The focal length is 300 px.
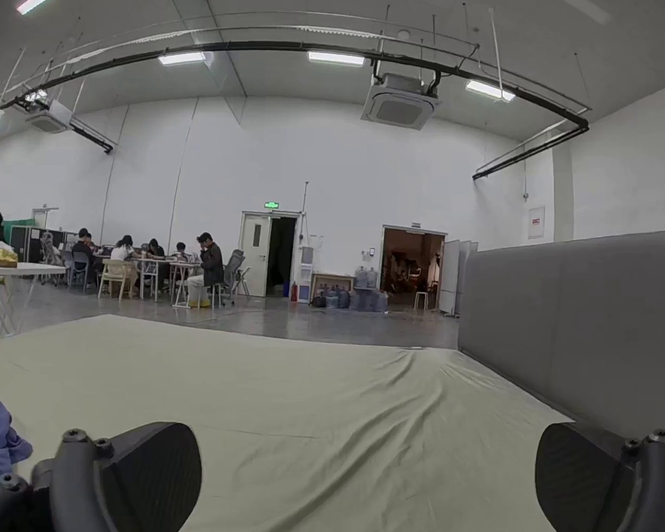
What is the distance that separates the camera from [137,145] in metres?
7.024

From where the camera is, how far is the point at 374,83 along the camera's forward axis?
3.658m

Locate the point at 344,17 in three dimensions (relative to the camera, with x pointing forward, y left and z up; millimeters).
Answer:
(4106, -62, 4362)

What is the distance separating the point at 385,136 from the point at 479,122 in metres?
2.663

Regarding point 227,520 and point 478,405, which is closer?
point 227,520

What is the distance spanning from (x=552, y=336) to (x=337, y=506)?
751mm

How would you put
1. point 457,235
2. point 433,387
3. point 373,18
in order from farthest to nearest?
point 457,235 → point 373,18 → point 433,387

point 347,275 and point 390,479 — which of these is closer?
point 390,479

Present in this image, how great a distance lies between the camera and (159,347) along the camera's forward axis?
41.21 inches

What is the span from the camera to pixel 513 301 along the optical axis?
948 millimetres

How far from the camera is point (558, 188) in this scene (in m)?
6.073

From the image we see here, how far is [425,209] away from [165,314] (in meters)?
6.232

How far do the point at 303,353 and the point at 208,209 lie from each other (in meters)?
6.848

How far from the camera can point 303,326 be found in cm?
447.2

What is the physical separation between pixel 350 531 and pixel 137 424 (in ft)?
1.579

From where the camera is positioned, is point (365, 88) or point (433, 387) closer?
point (433, 387)

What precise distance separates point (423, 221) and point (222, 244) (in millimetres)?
5022

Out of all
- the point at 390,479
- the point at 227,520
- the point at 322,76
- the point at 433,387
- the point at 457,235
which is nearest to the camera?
the point at 227,520

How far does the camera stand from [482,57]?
4349 millimetres

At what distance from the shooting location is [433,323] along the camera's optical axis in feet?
18.404

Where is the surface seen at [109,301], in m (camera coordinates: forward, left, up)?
(4.261, 3.846, -0.550)

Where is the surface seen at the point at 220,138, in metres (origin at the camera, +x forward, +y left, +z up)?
(7.123, 2.971, 3.311)

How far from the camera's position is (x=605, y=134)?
181.92 inches
